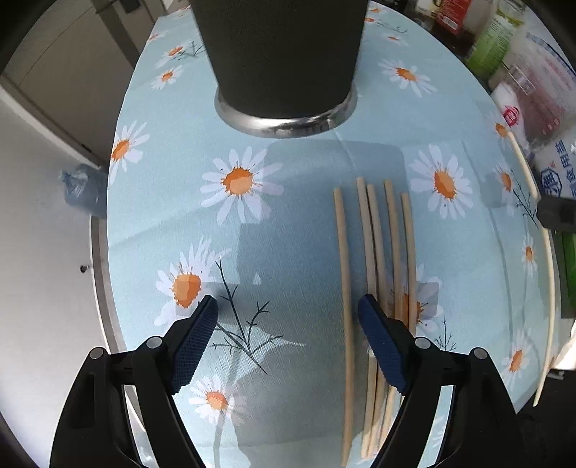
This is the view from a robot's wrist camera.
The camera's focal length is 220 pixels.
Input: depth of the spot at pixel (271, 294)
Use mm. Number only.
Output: 124
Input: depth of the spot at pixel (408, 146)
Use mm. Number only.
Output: 141
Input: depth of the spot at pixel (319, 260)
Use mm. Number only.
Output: 127
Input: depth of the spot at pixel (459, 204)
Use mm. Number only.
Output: 131
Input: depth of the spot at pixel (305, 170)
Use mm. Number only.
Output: 139
